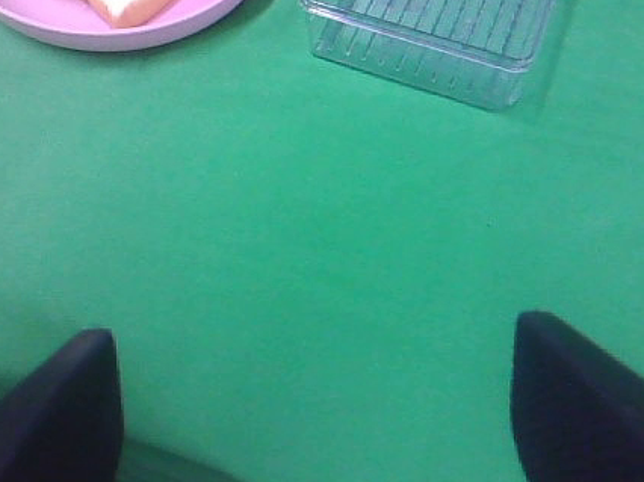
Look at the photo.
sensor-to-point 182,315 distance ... 36.5 cm
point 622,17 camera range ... 46.2 cm
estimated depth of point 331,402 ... 34.7 cm
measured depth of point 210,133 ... 41.4 cm
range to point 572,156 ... 41.2 cm
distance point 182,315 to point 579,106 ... 24.9 cm
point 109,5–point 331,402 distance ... 25.9 cm
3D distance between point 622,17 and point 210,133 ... 26.2 cm
